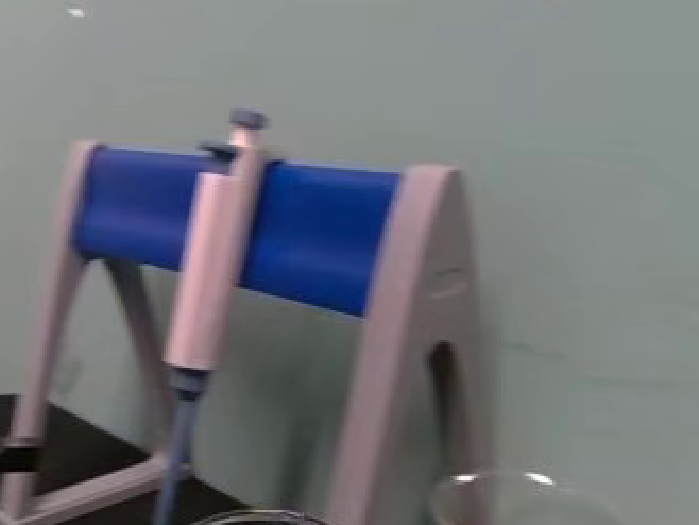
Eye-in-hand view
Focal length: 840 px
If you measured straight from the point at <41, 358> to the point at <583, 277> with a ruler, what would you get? 350 mm
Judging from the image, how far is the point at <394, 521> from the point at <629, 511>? 157 mm
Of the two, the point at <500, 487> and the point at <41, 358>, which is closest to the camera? the point at <500, 487>
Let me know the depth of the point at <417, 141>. 501 mm
